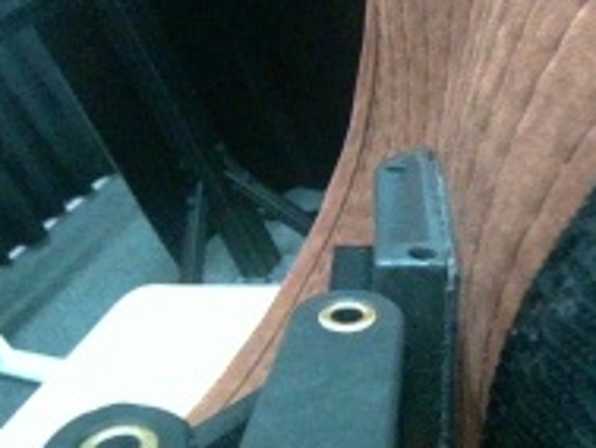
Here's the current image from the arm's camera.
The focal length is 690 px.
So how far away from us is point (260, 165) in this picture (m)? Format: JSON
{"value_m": 1.702}

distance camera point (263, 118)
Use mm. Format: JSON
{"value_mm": 1654}

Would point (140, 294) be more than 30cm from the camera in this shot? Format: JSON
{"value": true}

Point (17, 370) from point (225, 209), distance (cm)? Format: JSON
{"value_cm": 64.3}

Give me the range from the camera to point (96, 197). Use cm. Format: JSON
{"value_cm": 257.9}

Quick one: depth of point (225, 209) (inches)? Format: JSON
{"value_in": 63.6}

